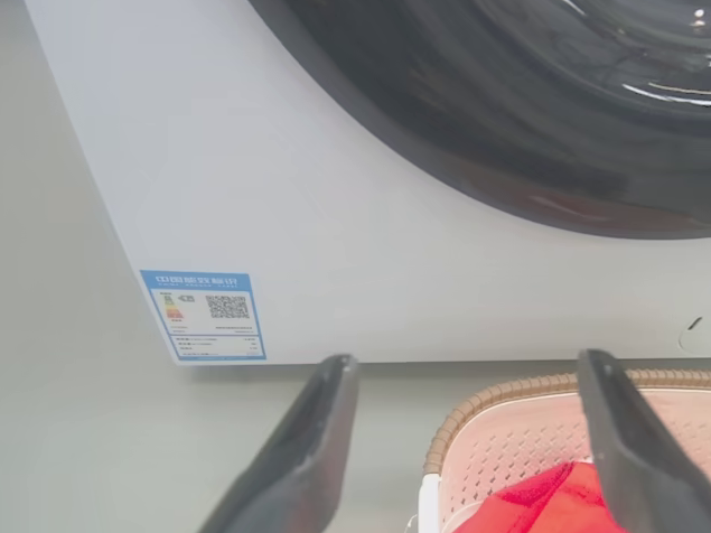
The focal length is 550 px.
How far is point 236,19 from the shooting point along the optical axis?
26.3 centimetres

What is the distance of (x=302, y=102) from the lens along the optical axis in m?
0.291

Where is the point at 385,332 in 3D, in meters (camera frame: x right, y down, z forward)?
(0.024, 0.053, 0.444)

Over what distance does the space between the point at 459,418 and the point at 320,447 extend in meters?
0.237

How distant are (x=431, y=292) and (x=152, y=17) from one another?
0.763 ft

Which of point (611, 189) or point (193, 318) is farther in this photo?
point (193, 318)

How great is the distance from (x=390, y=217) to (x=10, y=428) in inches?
14.08

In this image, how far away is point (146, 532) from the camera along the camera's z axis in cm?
41.8

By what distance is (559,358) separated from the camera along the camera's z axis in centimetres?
47.5

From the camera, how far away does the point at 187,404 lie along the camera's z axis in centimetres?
49.1

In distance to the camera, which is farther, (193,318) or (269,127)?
(193,318)

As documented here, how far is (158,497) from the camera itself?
0.435 meters

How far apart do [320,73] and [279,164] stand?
7.8 cm

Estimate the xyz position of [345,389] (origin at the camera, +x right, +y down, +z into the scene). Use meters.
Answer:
(-0.002, 0.022, 0.098)

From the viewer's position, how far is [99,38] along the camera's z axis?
27.7 centimetres

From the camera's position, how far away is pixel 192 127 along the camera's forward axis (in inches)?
12.12

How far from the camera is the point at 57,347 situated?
532 mm

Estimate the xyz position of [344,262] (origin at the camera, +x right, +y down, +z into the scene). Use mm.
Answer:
(-6, -2, 381)

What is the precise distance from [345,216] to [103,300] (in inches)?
12.62

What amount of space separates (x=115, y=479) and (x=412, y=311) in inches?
10.29

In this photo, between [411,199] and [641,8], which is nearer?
[641,8]
